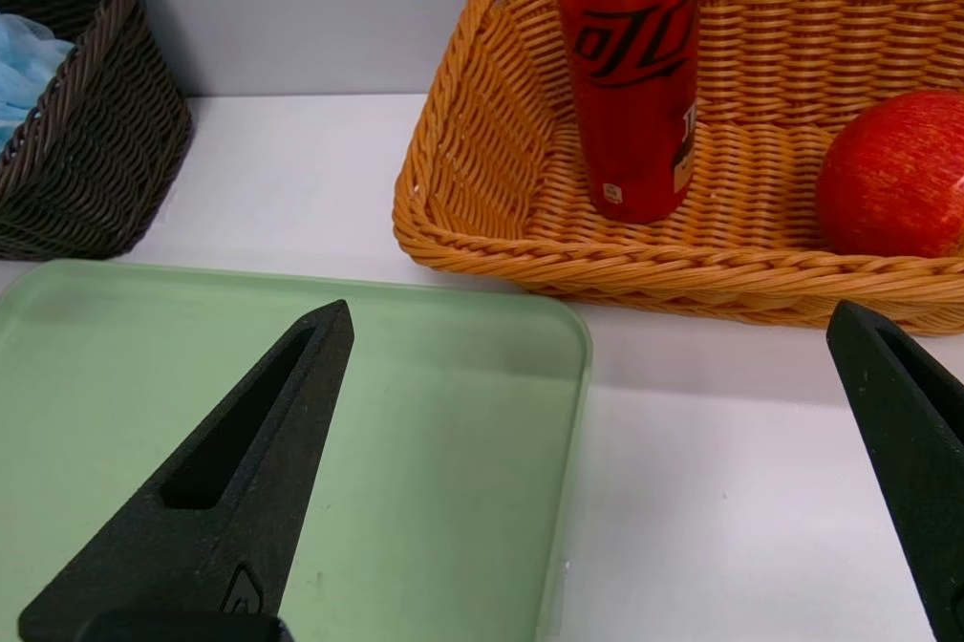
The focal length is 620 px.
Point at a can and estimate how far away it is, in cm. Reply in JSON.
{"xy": [634, 115], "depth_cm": 28.3}
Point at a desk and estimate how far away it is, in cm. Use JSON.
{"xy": [730, 498], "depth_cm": 27.3}
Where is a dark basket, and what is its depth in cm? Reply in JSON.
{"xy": [81, 172], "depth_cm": 35.9}
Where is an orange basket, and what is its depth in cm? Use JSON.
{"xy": [491, 192], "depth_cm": 32.7}
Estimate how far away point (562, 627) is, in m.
0.259
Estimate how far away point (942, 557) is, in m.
0.082
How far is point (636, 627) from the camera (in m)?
0.254
